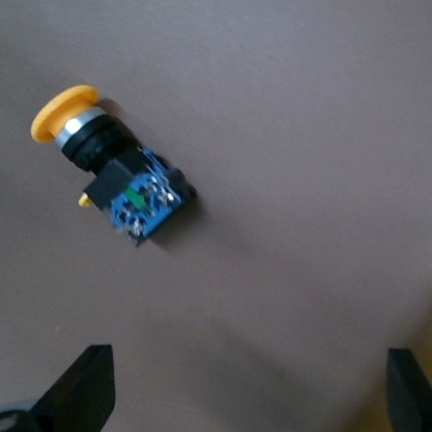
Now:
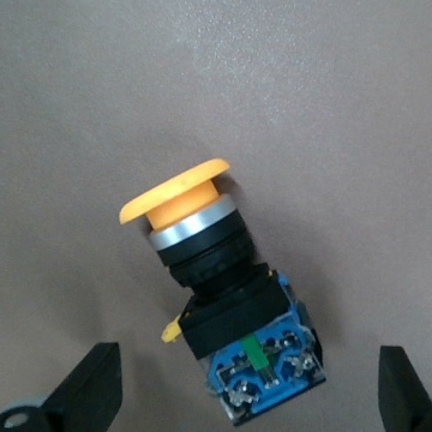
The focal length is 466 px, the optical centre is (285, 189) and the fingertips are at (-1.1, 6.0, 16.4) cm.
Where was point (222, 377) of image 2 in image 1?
[121, 218]
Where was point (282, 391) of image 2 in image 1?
[158, 218]
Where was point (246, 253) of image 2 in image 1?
[115, 139]
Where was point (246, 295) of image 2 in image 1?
[118, 162]
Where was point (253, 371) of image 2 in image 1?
[138, 209]
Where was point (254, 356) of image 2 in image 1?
[134, 200]
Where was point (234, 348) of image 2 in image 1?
[121, 198]
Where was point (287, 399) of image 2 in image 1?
[162, 222]
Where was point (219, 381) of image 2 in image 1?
[119, 221]
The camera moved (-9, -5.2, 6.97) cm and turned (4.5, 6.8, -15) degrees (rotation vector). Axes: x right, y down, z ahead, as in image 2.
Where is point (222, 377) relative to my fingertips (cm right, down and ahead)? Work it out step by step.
Same point in image 1: (121, 218)
Lens distortion: small
Corrected for the turn = (121, 218) rotated by (-4.5, -6.8, 15) degrees = (49, 204)
Disparity in x = 49 - 222 = -173 px
Pixels from centre = 49 - 285 = -236 px
Depth = (focal length × move right - pixels from centre × move ahead) / disparity = (466 × (-9) - (-236) × 6.97) / (-173) = (-4194 - (-1644.92)) / (-173) = -2549.08 / (-173) = 14.7 cm
Right of the camera = (x - centre x) × depth / focal length = (222 - 285) × 14.7 / 466 = -2.0 cm
Down from the camera = (y - centre y) × depth / focal length = (377 - 189) × 14.7 / 466 = 5.9 cm
Offset = (right, down, depth) - fingertips = (-2.0, 5.9, 14.7) - (-1.1, 6.0, 16.4) = (-0.9, -0.1, -1.7) cm
Would closing now pinch that exact spot? yes
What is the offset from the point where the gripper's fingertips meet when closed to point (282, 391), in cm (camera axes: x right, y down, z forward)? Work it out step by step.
Same point in image 1: (158, 218)
Lens distortion: small
Corrected for the turn = (158, 218) rotated by (-4.5, -6.8, 15) degrees = (88, 214)
Disparity in x = 88 - 282 = -194 px
Pixels from centre = 88 - 285 = -197 px
Depth = (focal length × move right - pixels from centre × move ahead) / disparity = (466 × (-9) - (-197) × 6.97) / (-194) = (-4194 - (-1373.09)) / (-194) = -2820.91 / (-194) = 14.5 cm
Right of the camera = (x - centre x) × depth / focal length = (282 - 285) × 14.5 / 466 = -0.1 cm
Down from the camera = (y - centre y) × depth / focal length = (391 - 189) × 14.5 / 466 = 6.3 cm
Offset = (right, down, depth) - fingertips = (-0.1, 6.3, 14.5) - (-1.1, 6.0, 16.4) = (1.0, 0.3, -1.9) cm
Would closing now pinch that exact spot? yes
